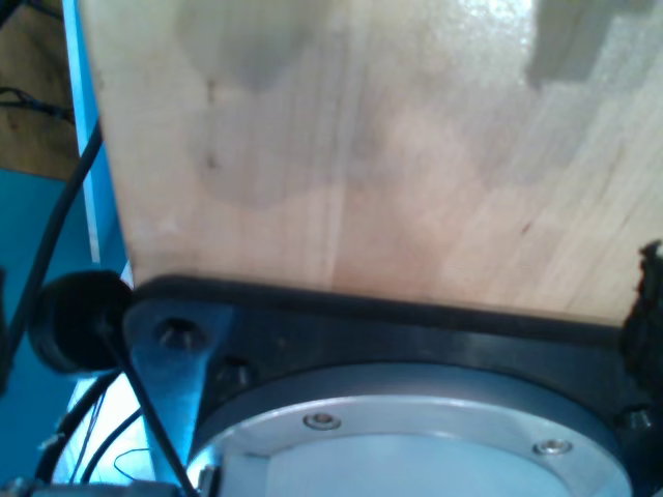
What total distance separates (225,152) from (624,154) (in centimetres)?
6.7

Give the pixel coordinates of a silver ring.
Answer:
(414, 446)

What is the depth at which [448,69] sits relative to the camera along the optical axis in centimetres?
9.7

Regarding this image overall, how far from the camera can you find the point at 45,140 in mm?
1257

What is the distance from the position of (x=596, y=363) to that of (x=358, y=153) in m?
0.072

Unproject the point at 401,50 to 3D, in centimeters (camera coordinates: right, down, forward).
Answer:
(1.1, -3.0, 9.5)

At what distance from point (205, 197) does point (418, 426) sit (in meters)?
0.070

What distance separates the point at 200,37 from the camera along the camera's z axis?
0.315ft

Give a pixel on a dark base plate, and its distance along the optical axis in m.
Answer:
[414, 331], 0.134 m

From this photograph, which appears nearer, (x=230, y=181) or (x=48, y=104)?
(x=230, y=181)

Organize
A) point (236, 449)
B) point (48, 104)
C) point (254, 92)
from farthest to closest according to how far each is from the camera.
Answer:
point (48, 104) → point (236, 449) → point (254, 92)

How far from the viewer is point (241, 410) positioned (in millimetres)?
145

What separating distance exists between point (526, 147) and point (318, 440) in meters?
0.082

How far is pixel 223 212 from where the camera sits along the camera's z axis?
0.121 meters

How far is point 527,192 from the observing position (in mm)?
112

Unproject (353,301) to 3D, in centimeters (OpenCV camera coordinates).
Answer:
(0.5, 1.1, 13.6)

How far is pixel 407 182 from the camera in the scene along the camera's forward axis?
0.113 m

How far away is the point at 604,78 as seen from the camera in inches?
3.78

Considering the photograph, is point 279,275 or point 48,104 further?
point 48,104
